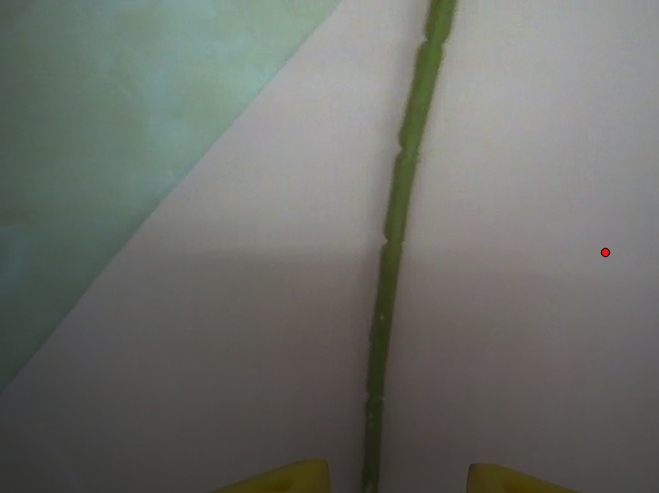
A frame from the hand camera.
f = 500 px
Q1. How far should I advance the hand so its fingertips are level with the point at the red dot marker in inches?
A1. 1.1 inches

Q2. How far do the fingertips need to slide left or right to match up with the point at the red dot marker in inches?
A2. right 1.7 inches

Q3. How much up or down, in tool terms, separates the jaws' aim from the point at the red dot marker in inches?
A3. up 1.5 inches

